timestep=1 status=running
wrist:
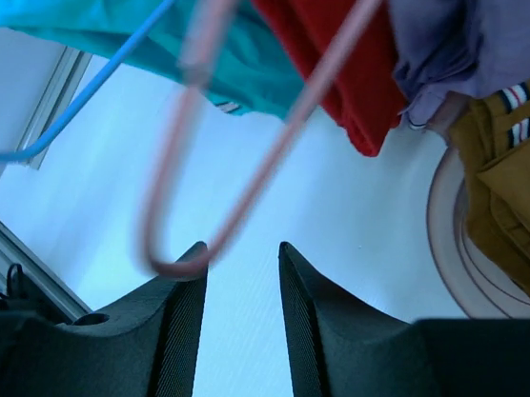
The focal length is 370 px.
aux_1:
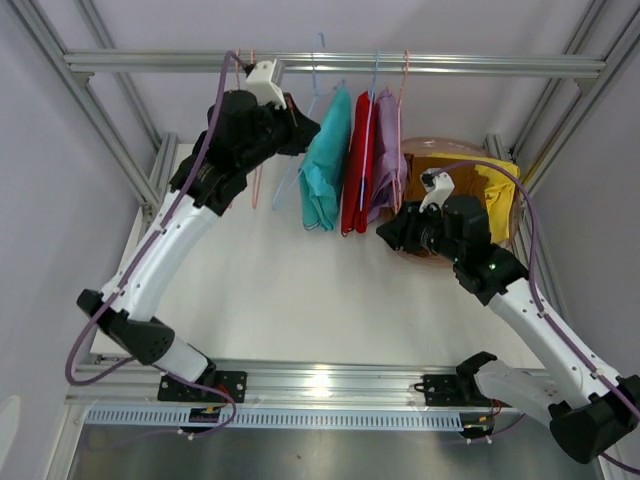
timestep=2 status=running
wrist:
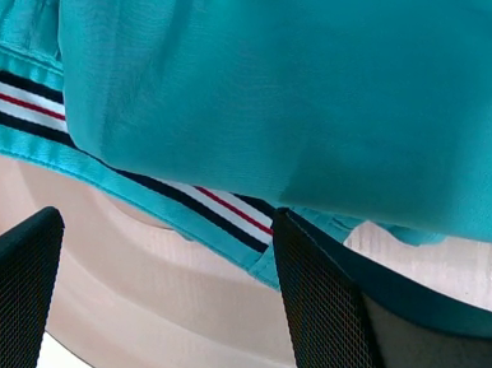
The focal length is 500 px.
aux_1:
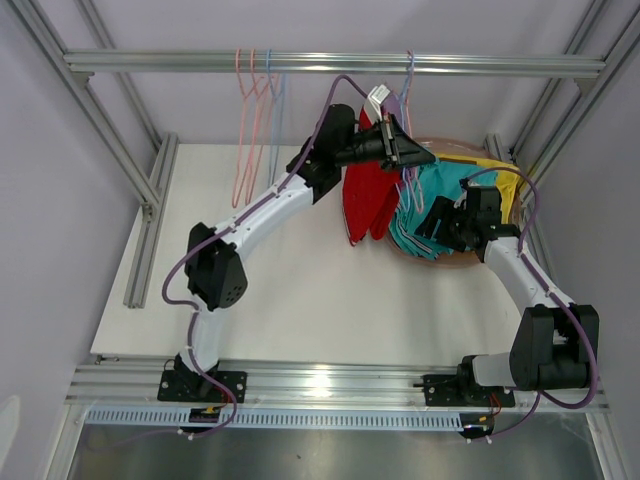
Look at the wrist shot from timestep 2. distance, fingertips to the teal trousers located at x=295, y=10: 69 millimeters
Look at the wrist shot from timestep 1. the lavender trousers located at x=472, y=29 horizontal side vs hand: Right
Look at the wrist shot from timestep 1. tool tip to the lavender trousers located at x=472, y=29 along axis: 132 millimeters
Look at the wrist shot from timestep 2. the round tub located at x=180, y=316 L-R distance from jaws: Right by 4 millimeters
